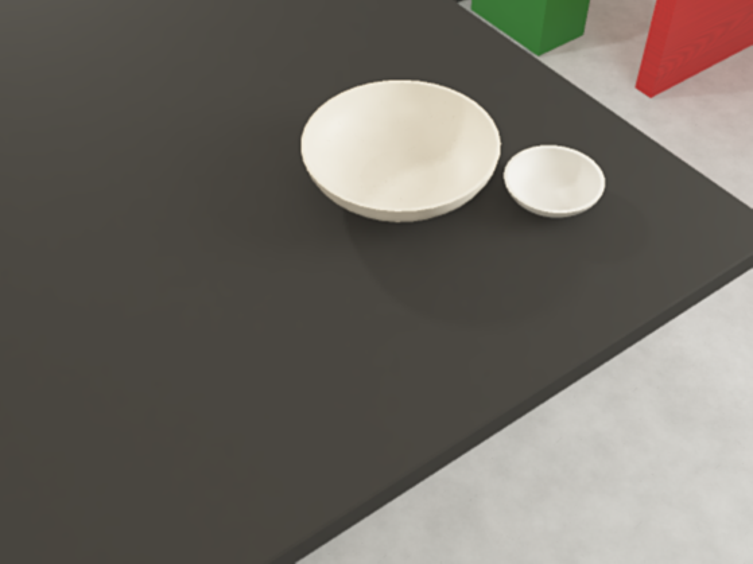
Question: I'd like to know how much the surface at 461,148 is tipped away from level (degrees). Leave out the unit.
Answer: 36

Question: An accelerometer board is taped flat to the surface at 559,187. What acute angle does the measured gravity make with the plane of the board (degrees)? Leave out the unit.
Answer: 90

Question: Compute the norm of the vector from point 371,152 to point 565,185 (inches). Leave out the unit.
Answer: 7.7

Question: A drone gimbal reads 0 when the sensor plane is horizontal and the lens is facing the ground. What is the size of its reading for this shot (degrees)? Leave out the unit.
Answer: 40

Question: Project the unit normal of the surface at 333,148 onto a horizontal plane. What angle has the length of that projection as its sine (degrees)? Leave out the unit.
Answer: 39

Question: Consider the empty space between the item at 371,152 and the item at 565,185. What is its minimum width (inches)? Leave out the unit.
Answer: 0.6

